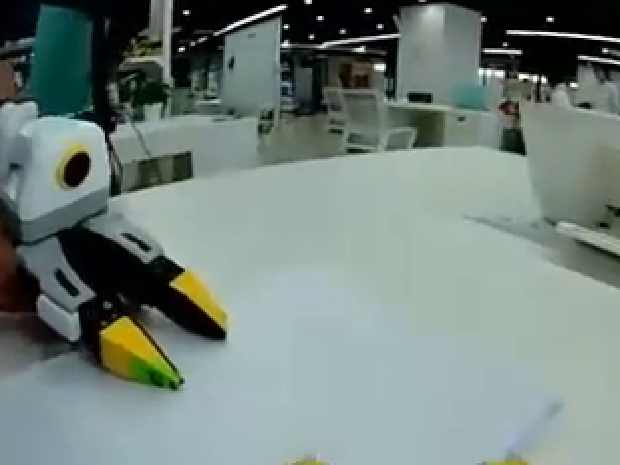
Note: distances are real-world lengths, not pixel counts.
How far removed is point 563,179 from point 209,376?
0.416m

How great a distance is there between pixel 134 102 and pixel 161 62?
419 mm

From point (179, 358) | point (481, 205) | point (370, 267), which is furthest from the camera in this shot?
point (481, 205)

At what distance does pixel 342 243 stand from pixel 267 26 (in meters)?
2.489

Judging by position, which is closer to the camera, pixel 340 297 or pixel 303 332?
pixel 303 332

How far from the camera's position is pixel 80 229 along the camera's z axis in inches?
10.10

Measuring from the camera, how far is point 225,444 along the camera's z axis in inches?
6.84

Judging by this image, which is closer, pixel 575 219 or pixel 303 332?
pixel 303 332

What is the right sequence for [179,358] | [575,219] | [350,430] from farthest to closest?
[575,219], [179,358], [350,430]

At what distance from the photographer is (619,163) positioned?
1.138 ft

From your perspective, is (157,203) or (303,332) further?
(157,203)

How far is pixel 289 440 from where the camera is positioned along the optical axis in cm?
17.6

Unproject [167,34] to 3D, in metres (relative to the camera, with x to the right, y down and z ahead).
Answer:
(-1.278, -1.668, 3.147)

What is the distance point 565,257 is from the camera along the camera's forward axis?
35.9 cm

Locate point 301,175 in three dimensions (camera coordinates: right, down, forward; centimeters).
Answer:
(-1.7, -9.6, 70.8)

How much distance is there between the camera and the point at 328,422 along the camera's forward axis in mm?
185

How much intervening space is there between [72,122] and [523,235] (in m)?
0.437

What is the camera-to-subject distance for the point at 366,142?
3500 mm

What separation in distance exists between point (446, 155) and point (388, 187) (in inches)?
14.46

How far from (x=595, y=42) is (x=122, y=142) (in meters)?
5.642

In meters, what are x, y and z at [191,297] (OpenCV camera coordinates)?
(-0.075, 0.038, 0.252)

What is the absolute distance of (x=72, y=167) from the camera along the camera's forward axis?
0.746ft

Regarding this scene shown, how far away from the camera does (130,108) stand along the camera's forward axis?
10.040 ft
